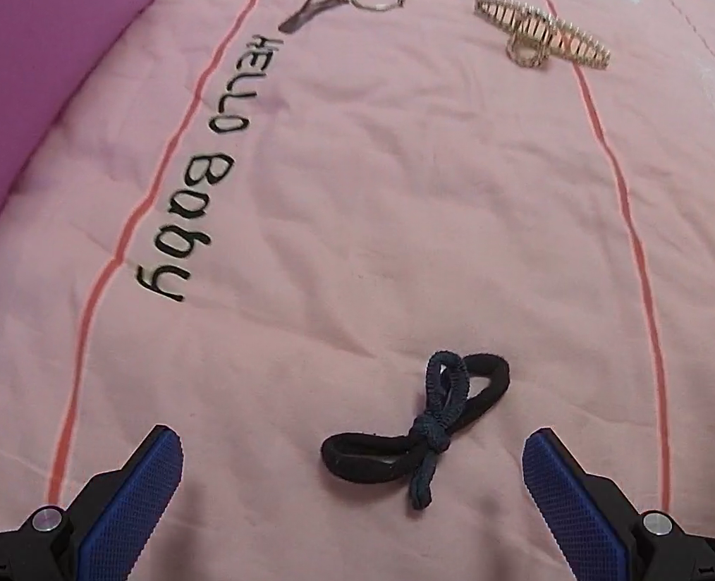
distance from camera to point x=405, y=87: 23 cm
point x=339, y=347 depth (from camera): 16 cm
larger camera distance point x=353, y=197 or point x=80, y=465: point x=353, y=197
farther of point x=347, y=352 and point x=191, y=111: point x=191, y=111
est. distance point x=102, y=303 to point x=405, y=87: 20 cm
